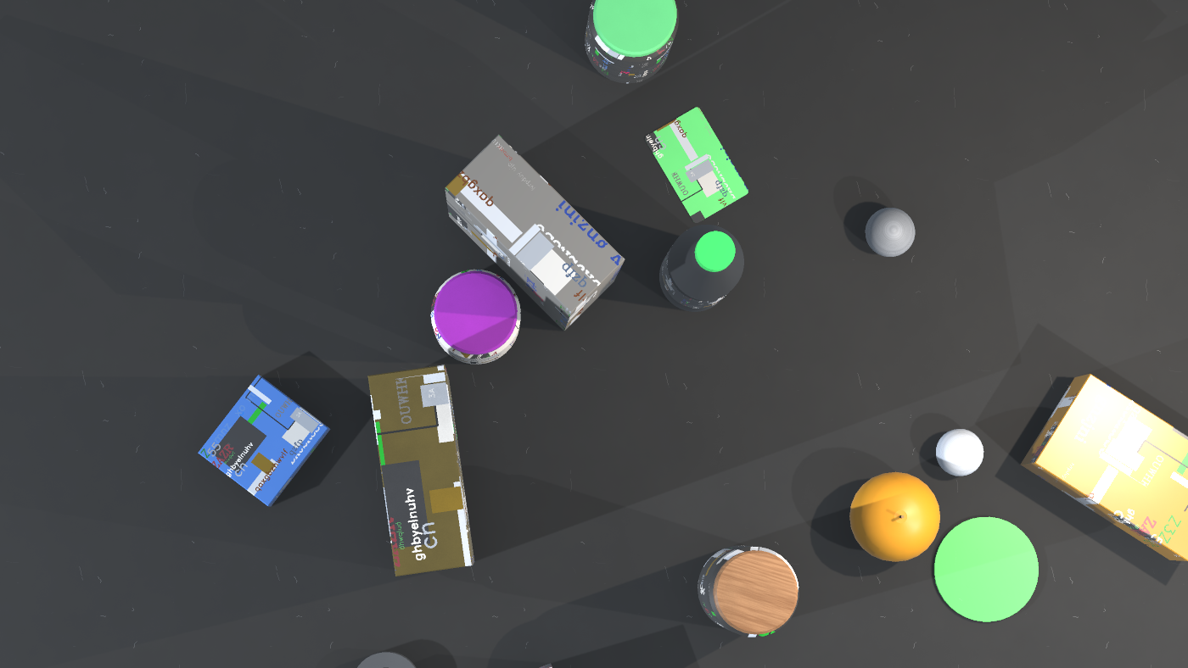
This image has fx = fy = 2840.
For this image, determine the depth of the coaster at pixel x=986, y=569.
7.9 feet
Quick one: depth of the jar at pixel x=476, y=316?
7.5 feet
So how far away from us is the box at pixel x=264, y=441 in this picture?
7.7 feet
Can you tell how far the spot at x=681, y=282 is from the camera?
7.4 feet
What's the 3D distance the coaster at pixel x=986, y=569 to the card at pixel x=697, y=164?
1.4 feet
